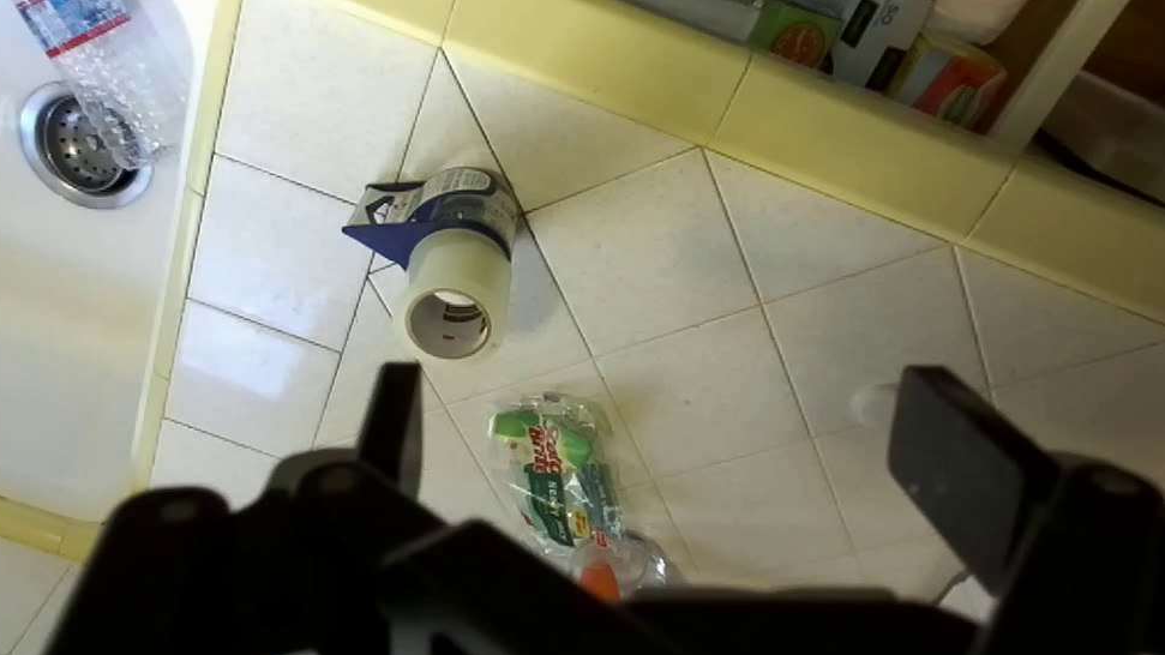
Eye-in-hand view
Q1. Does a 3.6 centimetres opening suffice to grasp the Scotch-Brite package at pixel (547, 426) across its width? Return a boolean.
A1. false

